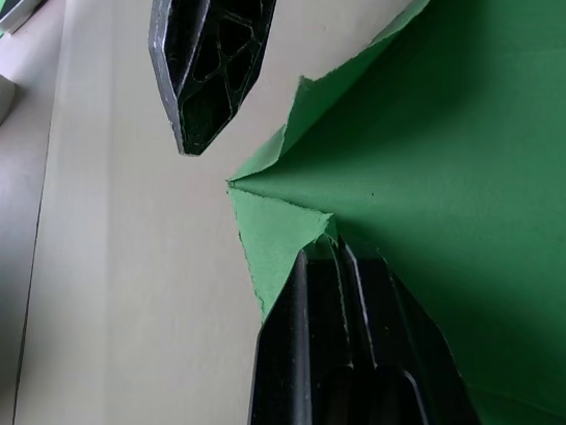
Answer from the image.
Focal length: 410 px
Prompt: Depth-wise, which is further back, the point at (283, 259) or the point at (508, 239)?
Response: The point at (283, 259) is the more distant one.

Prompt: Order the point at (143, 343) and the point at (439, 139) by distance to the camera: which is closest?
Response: Should be the point at (439, 139).

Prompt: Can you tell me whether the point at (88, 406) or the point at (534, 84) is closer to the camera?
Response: The point at (534, 84) is closer.

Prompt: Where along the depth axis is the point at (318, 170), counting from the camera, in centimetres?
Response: Roughly 12.6 centimetres from the viewpoint.

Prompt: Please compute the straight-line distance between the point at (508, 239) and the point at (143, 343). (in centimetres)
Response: I'd say 13.4 centimetres.

